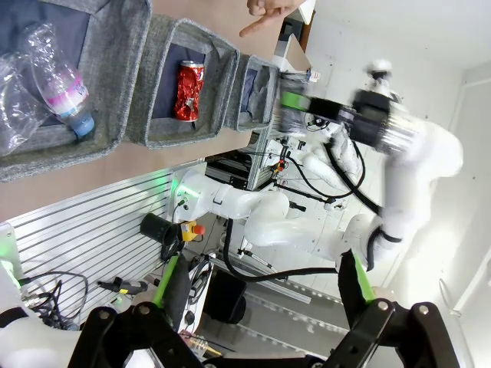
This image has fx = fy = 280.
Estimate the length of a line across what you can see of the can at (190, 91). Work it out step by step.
Physical span ≈ 4.9 cm
Endpoints: (177, 89), (200, 93)
Span in pixels = √((200 - 177)² + (93 - 89)²) = 23 px
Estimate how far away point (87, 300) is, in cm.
68.6
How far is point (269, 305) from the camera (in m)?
3.17
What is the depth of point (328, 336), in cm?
296.5
